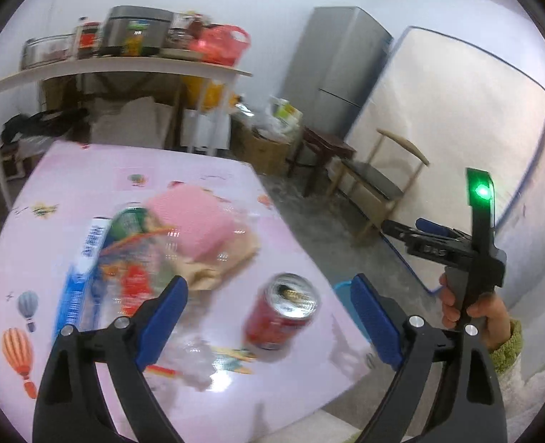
tall grey refrigerator pixel ... (x=335, y=63)
greater camera distance (pixel (x=399, y=78), pixel (x=174, y=59)) ... pixel (x=399, y=78)
pixel (x=385, y=63) distance to camera ... 1378 mm
3D distance between pixel (x=138, y=253) and the red basket at pixel (x=222, y=43) ... 924 mm
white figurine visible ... no
white shelf table position in the image ... (x=126, y=68)
